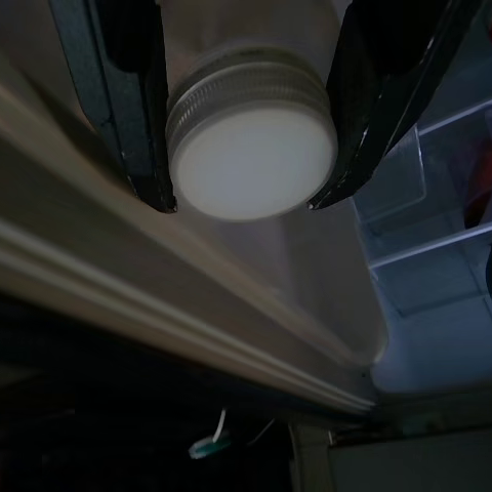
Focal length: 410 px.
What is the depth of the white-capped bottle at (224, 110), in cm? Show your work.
Real size ≈ 3.2 cm
Edge pixels: (168, 110), (328, 110)
Apparent size = 328 - 168 = 160 px
Depth = focal length · real size / apparent size = 410 · 3.2 / 160 = 8.2 cm
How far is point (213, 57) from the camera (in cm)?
8.1
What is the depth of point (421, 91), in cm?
6.9
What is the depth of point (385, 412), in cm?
32.6
